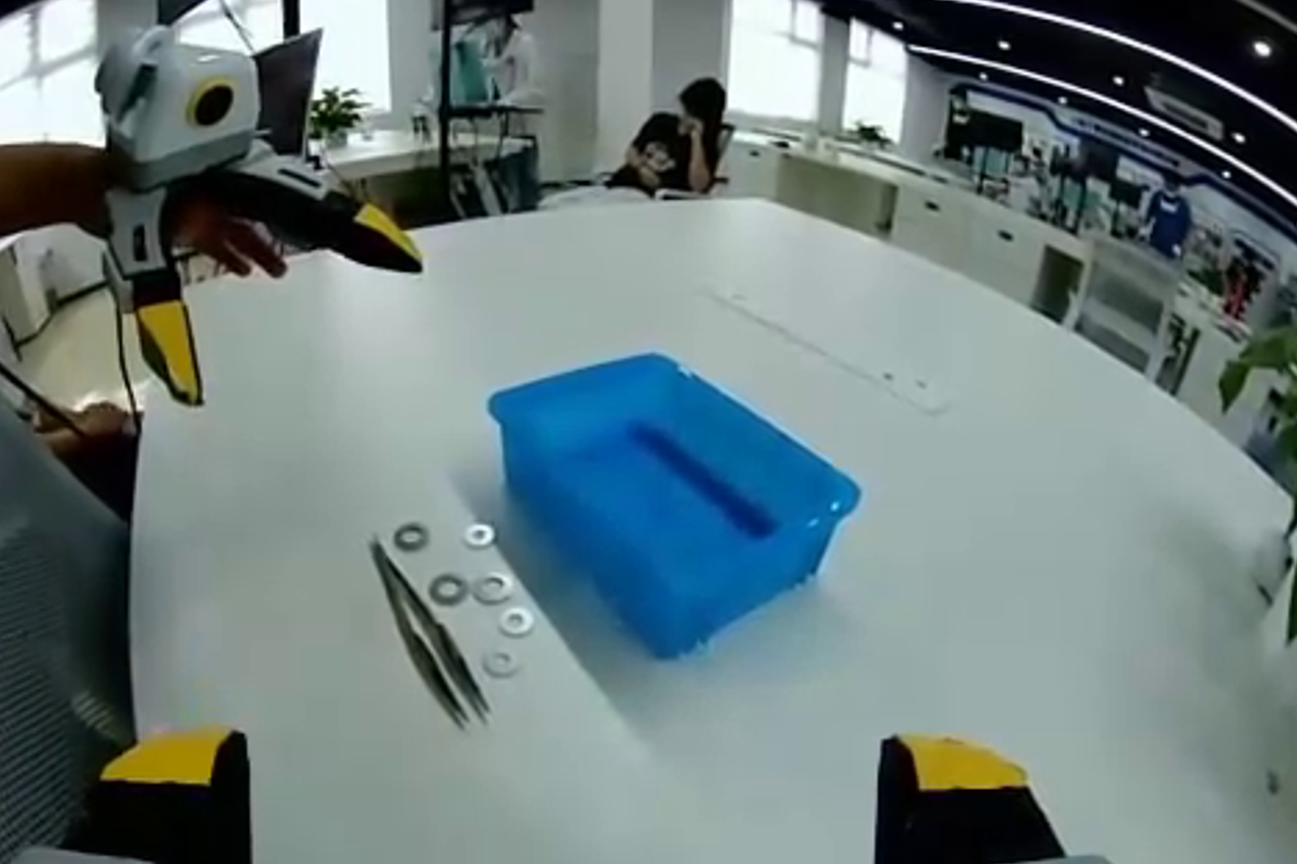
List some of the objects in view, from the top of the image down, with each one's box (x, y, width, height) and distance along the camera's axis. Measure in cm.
- black monitor: [256, 31, 66, 125], 74.2 cm
- green potted plant: [308, 86, 61, 61], 261.4 cm
- black monitor: [967, 111, 58, 45], 290.2 cm
- white cabinet: [722, 142, 61, 61], 289.9 cm
- white cabinet: [958, 203, 86, 103], 178.2 cm
- blue plastic bin: [489, 356, 372, 302], 32.1 cm
- metal tweezers: [369, 542, 120, 186], 24.4 cm

